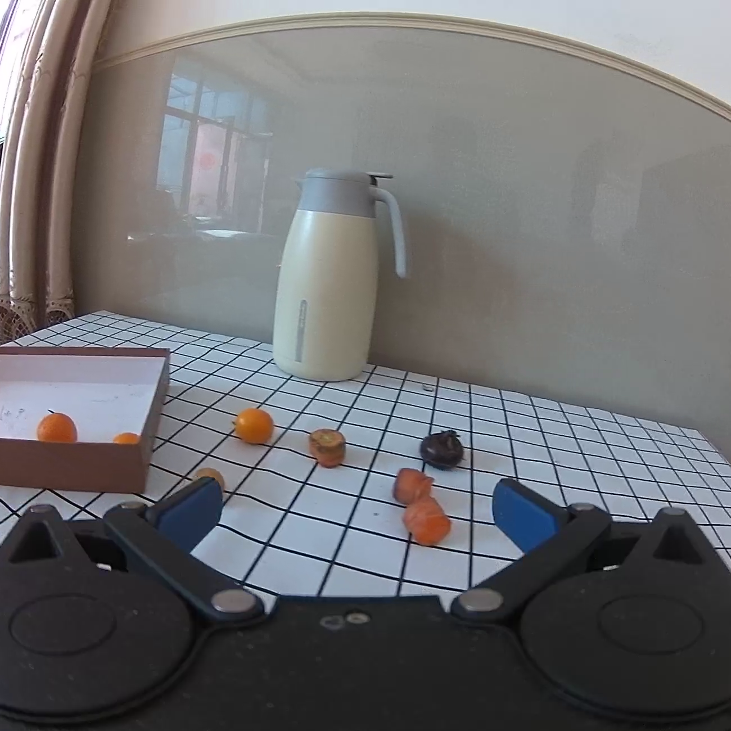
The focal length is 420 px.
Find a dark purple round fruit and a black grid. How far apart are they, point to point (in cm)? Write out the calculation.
Dark purple round fruit: pixel (442, 449), depth ≈ 38.9 cm
Black grid: pixel (538, 450), depth ≈ 45.2 cm
Gap across the image ≈ 13.0 cm
Depth gap = 45.2 - 38.9 = 6.3 cm
Straight-line distance = sqrt(gap across the image^2 + depth gap^2) = sqrt(13.0^2 + 6.3^2) = 14.4 cm
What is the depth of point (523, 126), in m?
0.501
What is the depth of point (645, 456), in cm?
45.7
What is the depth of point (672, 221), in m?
0.485
